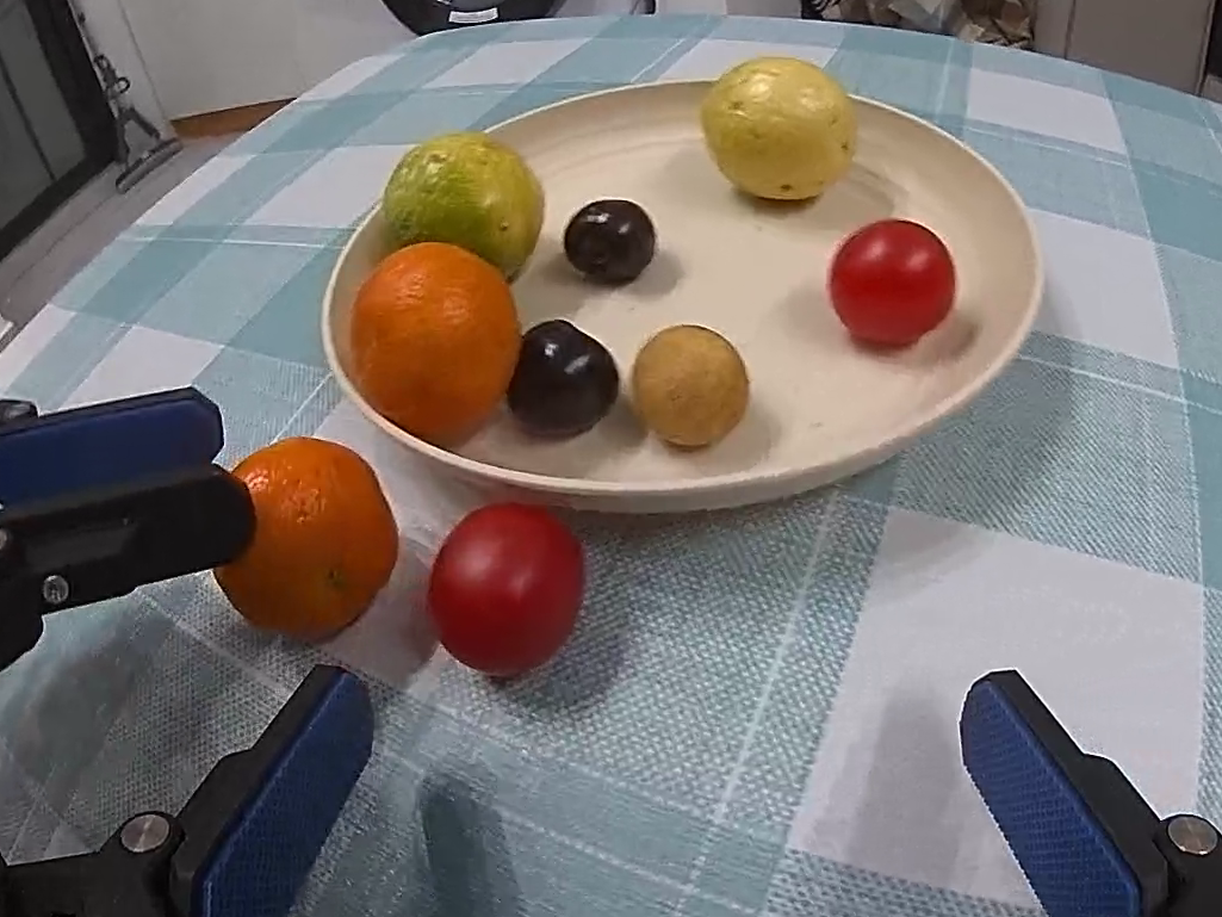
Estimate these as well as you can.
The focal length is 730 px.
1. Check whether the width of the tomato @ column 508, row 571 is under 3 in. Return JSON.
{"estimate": true}
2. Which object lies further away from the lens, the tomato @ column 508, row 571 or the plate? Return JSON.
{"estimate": "plate"}
